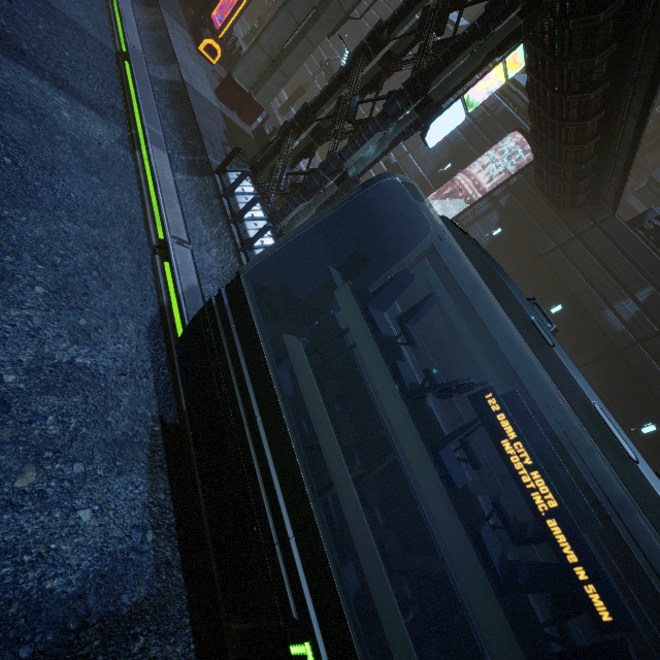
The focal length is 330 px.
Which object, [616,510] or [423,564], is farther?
[616,510]

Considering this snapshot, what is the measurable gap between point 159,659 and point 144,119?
13083 mm

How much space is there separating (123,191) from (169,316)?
13.6 feet

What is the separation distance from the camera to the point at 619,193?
616 inches

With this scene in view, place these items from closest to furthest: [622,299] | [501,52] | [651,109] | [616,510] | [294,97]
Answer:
[616,510]
[501,52]
[651,109]
[622,299]
[294,97]

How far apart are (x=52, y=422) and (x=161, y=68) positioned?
52.0ft

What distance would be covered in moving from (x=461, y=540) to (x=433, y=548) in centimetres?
278

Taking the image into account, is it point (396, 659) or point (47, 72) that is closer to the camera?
point (396, 659)

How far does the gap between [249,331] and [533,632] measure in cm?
511

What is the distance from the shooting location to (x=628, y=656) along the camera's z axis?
105 inches

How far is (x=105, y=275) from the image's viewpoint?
23.4ft

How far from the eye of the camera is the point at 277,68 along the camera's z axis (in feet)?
51.2

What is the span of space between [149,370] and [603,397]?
19477mm

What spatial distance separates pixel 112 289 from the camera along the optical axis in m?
7.11

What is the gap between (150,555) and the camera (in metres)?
5.12

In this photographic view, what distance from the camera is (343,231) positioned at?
5.02m

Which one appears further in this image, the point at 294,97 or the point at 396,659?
the point at 294,97

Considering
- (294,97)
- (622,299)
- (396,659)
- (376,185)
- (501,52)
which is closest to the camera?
(396,659)

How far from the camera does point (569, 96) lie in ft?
35.4

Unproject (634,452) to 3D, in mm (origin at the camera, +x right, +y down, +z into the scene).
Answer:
(2933, 1176, 3176)

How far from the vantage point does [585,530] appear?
4.23 metres

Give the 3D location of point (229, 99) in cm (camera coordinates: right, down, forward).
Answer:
(-486, -1115, 1596)

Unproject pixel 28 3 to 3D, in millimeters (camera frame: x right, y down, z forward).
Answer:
(-9233, -9991, 10102)
